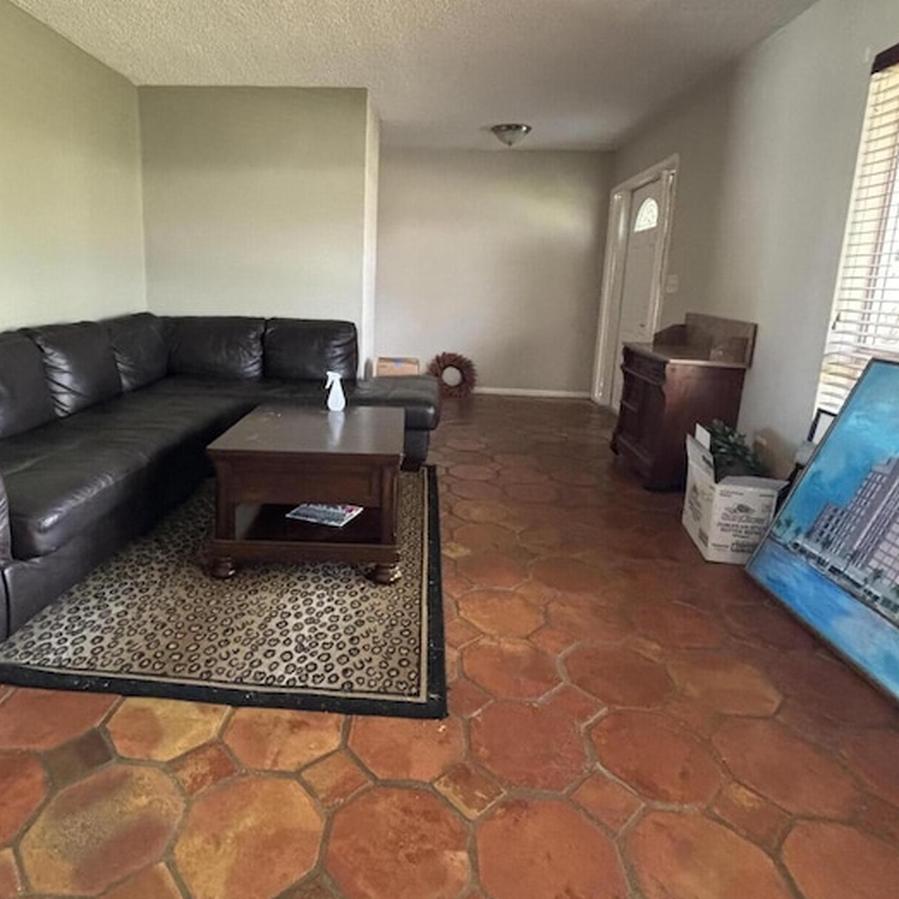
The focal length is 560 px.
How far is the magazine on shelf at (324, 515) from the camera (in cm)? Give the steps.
Opposite edges: (286, 513), (361, 514)
Actual size ≈ 30.4 cm
Apparent size = √((361 - 286)² + (514 - 513)²) = 75 px
Depth = focal length × actual size / apparent size = 560 × 30.4 / 75 = 227.0 cm
